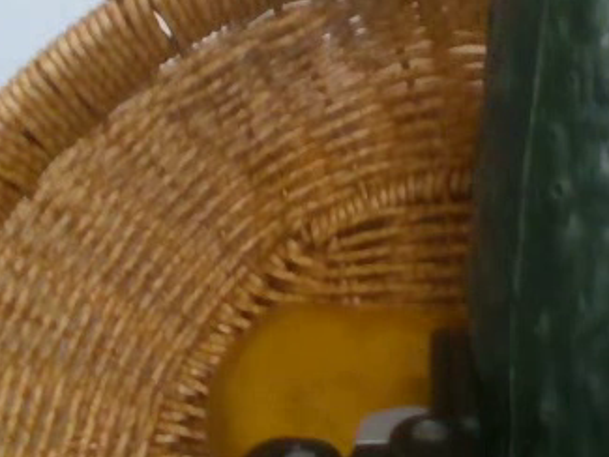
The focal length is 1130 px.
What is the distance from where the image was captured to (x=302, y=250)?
0.292m

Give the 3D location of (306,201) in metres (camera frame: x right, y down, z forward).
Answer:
(0.000, -0.007, 0.289)

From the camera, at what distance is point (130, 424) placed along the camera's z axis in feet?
0.959

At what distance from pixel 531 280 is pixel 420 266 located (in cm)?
13.8

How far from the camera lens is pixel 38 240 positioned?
27.3 cm

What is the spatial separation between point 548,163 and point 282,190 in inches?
5.85

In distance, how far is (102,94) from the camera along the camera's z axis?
0.864 feet

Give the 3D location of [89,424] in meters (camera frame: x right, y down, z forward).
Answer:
(-0.054, 0.049, 0.289)

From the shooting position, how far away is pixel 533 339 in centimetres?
14.7

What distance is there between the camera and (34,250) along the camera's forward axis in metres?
0.273

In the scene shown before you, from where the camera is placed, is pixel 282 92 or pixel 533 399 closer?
pixel 533 399

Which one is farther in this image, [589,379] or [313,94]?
[313,94]

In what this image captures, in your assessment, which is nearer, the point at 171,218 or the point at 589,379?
the point at 589,379

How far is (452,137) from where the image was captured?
0.278 m

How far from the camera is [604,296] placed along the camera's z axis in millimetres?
144

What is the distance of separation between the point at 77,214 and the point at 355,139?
0.070m

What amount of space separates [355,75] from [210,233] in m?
0.055

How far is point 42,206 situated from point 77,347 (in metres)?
0.038

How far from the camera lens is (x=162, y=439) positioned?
294mm

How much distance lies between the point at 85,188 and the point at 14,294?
0.030 meters

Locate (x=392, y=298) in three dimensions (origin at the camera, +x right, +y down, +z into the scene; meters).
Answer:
(0.022, 0.018, 0.286)
